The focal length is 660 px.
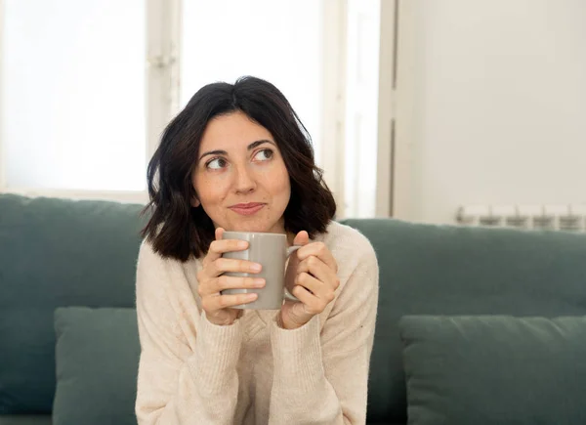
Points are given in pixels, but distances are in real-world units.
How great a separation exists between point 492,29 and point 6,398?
6.53ft

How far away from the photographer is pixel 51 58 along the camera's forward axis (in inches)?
97.5

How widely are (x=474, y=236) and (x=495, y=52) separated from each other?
1.04 meters

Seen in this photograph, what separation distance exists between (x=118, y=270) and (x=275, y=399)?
74 centimetres

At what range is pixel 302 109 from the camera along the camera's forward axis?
2.49m

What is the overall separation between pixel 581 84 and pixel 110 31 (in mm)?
1779

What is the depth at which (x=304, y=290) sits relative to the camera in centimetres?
91

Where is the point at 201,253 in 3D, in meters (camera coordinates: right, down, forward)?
(-0.16, 0.07, 1.18)

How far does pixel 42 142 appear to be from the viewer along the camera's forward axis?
247 centimetres

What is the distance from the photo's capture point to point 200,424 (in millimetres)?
1014

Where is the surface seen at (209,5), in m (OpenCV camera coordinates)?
(-0.31, -0.77, 2.46)

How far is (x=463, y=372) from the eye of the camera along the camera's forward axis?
1.42 meters

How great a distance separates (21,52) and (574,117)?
2.08m

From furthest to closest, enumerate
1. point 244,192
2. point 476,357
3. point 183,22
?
point 183,22
point 476,357
point 244,192

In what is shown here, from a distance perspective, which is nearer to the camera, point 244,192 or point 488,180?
point 244,192

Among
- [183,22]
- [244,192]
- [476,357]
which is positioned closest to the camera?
[244,192]

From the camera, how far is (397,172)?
7.66 feet

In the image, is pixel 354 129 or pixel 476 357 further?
pixel 354 129

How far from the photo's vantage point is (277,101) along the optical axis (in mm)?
1078

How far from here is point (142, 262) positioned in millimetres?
1207

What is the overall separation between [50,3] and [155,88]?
54cm

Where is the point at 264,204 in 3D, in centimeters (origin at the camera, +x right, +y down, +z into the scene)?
(-4, -1, 102)

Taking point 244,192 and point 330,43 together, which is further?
point 330,43
